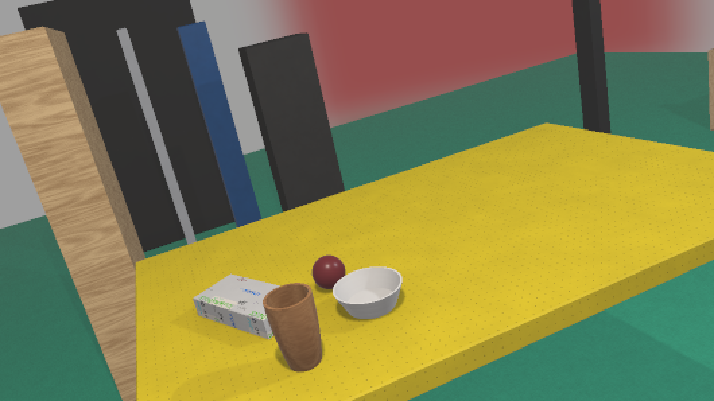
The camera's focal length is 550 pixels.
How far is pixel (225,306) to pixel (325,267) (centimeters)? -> 12.9
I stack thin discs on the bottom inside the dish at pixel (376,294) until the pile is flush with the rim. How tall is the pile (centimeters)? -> 2.2
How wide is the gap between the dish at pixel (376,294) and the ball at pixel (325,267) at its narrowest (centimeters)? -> 1.6
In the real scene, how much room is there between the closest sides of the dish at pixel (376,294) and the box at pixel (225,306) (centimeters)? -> 4.0
